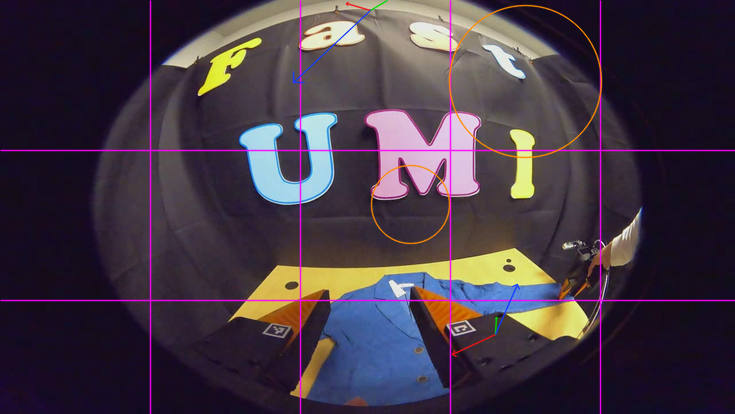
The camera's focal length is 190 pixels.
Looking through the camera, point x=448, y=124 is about 41.5 centimeters away.
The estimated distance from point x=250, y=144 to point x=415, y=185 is 52.7 centimeters.
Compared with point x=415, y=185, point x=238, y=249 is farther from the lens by 13.5 centimeters.
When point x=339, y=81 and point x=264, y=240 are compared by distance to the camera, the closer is point x=339, y=81.
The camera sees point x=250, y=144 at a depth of 45.8 centimeters.
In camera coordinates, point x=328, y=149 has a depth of 46.6 centimeters.
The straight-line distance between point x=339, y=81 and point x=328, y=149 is 22.7 centimeters.
